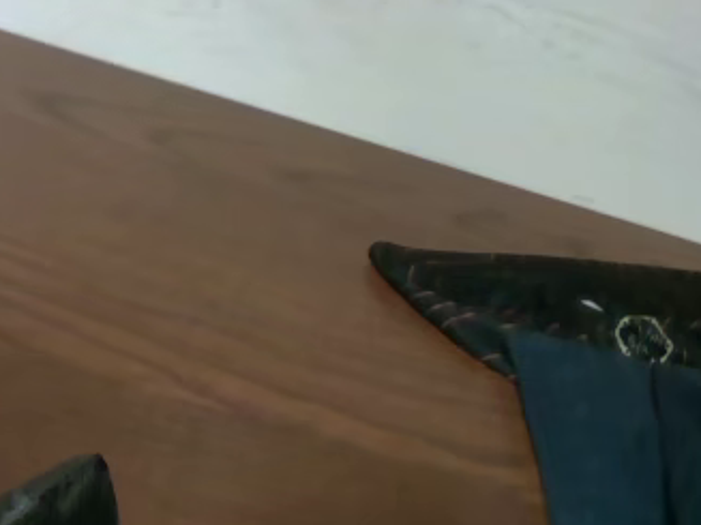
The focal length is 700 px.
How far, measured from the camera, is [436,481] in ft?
1.040

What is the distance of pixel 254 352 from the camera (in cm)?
36.8

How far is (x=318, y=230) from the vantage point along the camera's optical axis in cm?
47.9

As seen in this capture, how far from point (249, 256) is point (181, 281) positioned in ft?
0.163

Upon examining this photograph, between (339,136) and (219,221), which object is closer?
(219,221)

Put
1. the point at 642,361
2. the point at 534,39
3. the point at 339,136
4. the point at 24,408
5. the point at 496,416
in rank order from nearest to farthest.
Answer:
the point at 24,408, the point at 496,416, the point at 642,361, the point at 534,39, the point at 339,136

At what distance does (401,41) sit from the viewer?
1.855ft

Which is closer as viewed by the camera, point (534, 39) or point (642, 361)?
point (642, 361)

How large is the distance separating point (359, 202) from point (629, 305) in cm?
20.8

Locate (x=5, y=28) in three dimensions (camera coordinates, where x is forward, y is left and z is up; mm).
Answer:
(647, 297, 204)

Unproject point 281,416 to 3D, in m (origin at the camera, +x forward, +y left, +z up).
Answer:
(0.334, 0.031, -0.072)

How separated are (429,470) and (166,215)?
0.239 m

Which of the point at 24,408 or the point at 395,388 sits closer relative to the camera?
the point at 24,408

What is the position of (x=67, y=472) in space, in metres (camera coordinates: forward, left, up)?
(0.092, 0.035, -0.026)

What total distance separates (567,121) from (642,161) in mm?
74

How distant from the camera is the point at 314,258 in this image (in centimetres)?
45.0

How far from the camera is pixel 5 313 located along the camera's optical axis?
0.359 m

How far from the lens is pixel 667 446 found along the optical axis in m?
0.329

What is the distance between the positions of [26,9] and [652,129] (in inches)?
21.29

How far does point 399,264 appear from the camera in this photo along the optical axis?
0.449 m

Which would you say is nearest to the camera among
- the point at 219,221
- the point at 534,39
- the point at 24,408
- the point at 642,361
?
the point at 24,408

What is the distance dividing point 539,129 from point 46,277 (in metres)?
0.386

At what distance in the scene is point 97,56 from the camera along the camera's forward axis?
640mm
